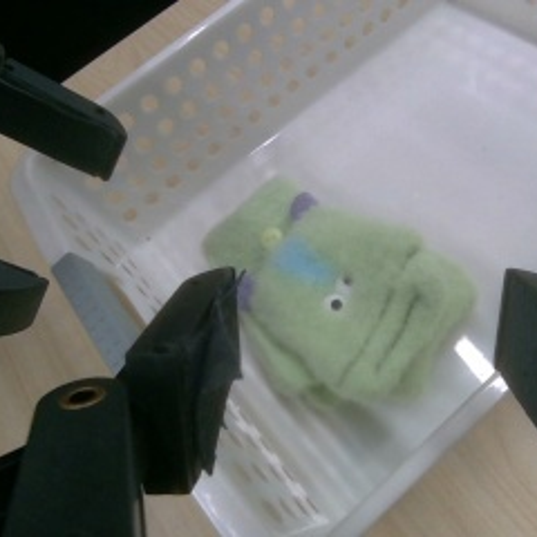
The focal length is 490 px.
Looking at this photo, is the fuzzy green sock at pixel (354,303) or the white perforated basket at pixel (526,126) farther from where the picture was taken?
the white perforated basket
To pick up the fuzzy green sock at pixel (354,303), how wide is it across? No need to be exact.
8 centimetres
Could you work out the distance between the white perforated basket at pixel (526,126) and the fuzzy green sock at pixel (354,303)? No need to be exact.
15 centimetres
